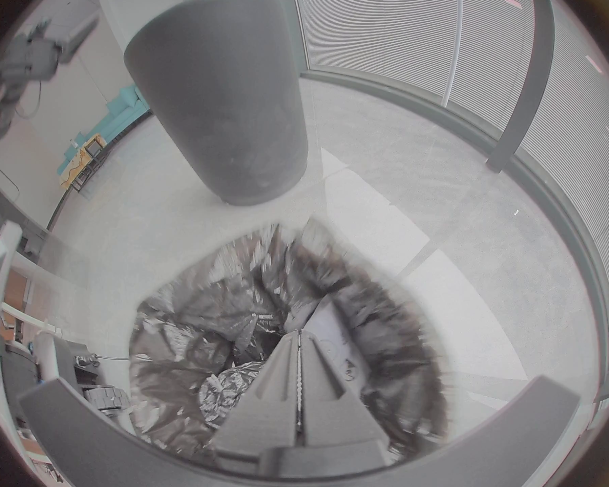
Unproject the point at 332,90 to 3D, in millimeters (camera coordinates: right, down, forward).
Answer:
(175, -891, 820)

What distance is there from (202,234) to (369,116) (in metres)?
0.763

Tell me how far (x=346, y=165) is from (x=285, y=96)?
0.904 ft

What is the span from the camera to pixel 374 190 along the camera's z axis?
1.370 ft

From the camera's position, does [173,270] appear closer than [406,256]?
No

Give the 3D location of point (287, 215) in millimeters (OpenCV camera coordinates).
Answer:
(-43, -69, 430)

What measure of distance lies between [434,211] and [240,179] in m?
0.451

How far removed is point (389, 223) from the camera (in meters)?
0.369

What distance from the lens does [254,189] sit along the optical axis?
0.380 metres

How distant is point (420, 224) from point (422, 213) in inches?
1.31

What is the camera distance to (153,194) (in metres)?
0.621

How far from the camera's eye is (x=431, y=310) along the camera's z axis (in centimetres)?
27.2

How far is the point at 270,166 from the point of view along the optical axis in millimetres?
342

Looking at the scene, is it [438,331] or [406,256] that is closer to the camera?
[438,331]

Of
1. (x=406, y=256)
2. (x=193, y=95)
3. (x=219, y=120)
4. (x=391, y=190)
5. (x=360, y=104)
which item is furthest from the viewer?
(x=360, y=104)

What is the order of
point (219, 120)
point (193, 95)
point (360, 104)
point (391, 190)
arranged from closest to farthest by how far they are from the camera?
point (193, 95)
point (219, 120)
point (391, 190)
point (360, 104)

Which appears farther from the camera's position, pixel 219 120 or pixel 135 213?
pixel 135 213

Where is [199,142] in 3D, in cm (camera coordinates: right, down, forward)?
(-19.5, -18.9, 26.8)

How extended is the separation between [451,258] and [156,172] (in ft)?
4.066

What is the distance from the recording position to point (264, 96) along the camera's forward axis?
0.228m

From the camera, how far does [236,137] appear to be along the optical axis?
26.5 centimetres

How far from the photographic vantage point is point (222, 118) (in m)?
0.230

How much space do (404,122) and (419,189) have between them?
0.388 meters
